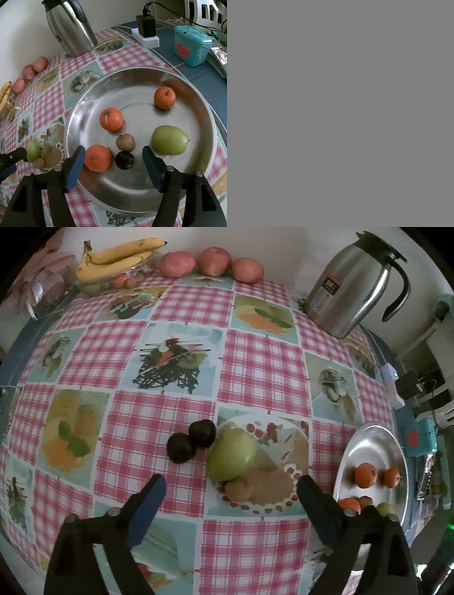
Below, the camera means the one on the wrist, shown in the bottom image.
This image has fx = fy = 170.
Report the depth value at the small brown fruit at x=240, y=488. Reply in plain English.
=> 14.8 centimeters or so.
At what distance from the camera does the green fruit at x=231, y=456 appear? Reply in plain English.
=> Looks like 14.3 centimeters.
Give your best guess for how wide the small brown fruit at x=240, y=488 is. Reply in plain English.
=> Approximately 2.5 centimeters.
